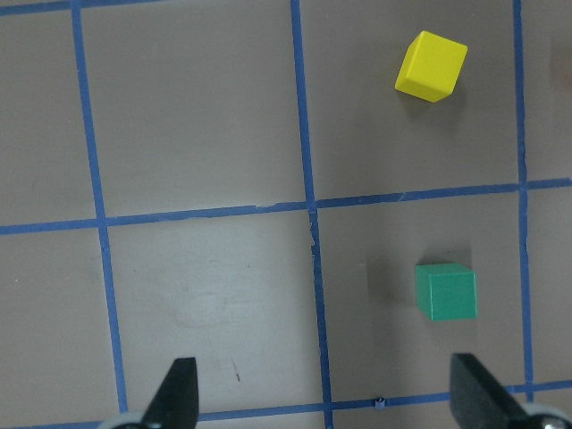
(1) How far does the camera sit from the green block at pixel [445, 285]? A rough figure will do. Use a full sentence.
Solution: In this image, the depth of the green block at pixel [445, 285] is roughly 43 centimeters.
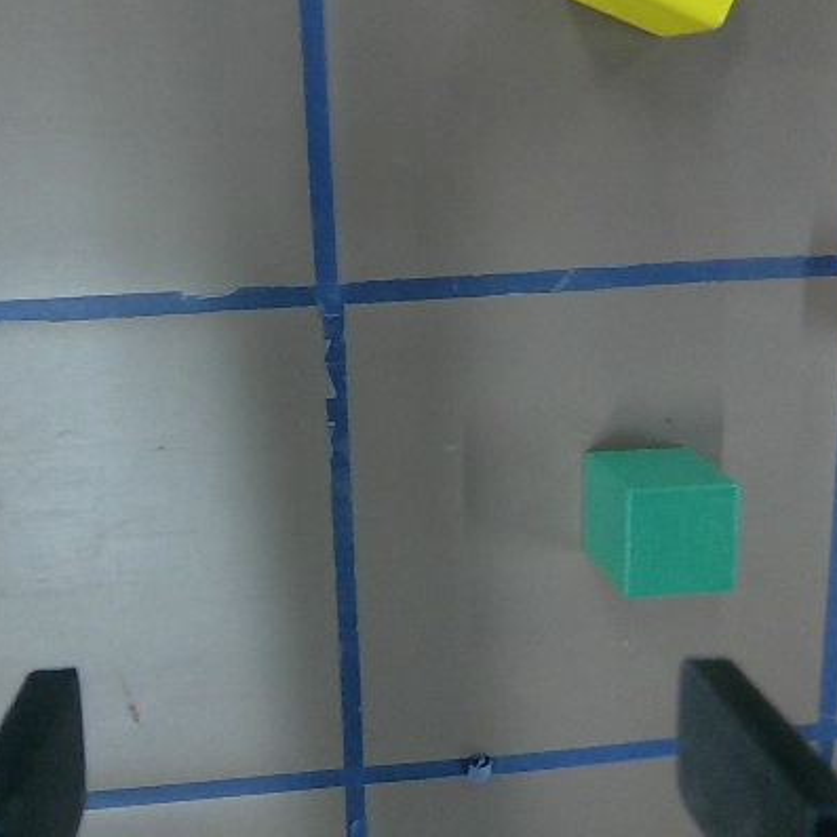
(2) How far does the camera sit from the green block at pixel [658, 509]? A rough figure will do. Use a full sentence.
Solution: In this image, the depth of the green block at pixel [658, 509] is roughly 44 centimeters.
